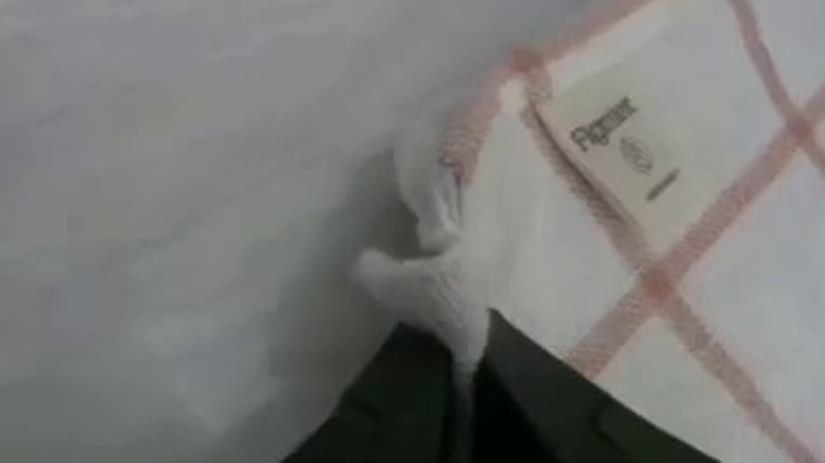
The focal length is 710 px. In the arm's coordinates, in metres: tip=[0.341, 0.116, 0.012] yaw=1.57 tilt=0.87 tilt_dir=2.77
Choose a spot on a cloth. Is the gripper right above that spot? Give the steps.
Cloth: at (819, 311)
Spot straight below the gripper: (392, 368)
Error right in the picture ≈ 0.101 m
Error up in the picture ≈ 0.019 m
Picture right, in the arm's axes = (cos(yaw), sin(yaw)) = (cos(1.57), sin(1.57)) = (0.001, 1.000)
Picture up, in the arm's axes = (-sin(yaw), cos(yaw)) = (-1.000, 0.001)
Move = error right * picture right + error up * picture up = 0.101 * (0.001, 1.000) + 0.019 * (-1.000, 0.001) = (-0.019, 0.101) m
Target = tip + move = (0.341, 0.116) + (-0.019, 0.101) = (0.322, 0.217) m
Distance to move = sqrt((-0.019)^2 + 0.101^2) = 0.103 m
Lined up (within 0.02 m)? 0.103 >= 0.02, so no
